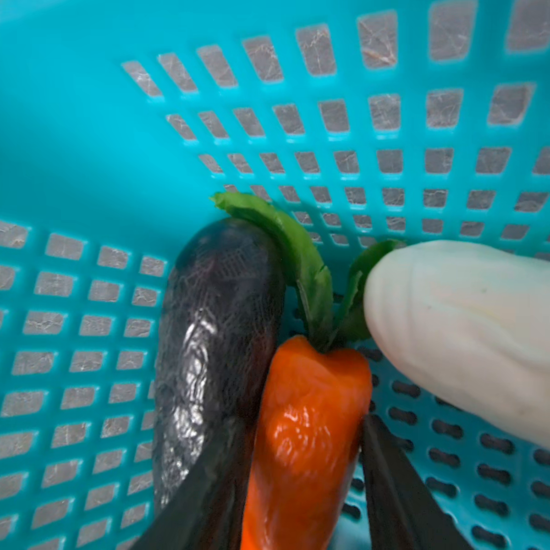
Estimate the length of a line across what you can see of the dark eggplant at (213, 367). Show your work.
Physical size ≈ 3.3 cm
Opposite edges: (157, 358), (266, 376)
Apparent size = √((266 - 157)² + (376 - 358)²) = 110 px
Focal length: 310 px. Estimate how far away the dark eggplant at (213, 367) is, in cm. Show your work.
Depth = focal length · physical size / apparent size = 310 · 3.3 / 110 = 9.3 cm
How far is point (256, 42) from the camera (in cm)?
6.5
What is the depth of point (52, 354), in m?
0.10
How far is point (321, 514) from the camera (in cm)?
8.2
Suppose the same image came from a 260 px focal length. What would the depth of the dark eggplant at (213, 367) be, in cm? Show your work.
Depth = focal length · physical size / apparent size = 260 · 3.3 / 110 = 7.8 cm
